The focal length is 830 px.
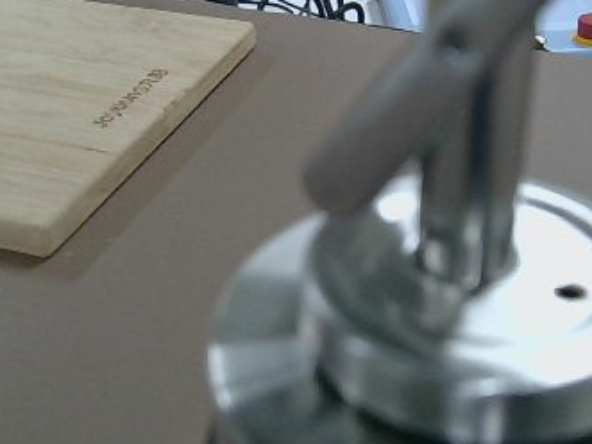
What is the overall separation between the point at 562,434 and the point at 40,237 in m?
0.28

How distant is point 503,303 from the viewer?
0.445 feet

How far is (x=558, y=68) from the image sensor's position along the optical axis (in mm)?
511

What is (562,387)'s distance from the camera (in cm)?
12.2

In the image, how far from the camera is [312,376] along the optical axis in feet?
0.47

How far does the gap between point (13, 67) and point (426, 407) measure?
420 millimetres

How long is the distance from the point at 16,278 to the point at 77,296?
0.03 metres

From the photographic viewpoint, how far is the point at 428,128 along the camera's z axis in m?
0.12

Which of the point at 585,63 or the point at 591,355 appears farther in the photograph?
the point at 585,63

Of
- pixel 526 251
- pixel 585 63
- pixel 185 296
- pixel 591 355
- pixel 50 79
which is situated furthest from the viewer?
pixel 585 63

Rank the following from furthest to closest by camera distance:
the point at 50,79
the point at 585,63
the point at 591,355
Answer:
the point at 585,63 > the point at 50,79 > the point at 591,355

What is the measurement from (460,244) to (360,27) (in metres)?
0.45

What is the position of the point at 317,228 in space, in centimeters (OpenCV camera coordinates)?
(0.4, 0.1, 17.1)

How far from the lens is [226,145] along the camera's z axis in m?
0.44

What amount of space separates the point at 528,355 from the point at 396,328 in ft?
0.07

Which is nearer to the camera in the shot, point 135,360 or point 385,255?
point 385,255

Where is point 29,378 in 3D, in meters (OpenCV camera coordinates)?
(-0.096, 0.056, 0.308)

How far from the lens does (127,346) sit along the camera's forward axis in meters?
0.32

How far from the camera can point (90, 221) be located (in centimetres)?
38.8

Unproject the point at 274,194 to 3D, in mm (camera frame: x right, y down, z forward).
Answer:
(-10, -13, 402)

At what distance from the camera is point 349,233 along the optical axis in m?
0.15

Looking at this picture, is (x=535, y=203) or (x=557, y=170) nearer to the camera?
(x=535, y=203)

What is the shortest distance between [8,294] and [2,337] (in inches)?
1.02
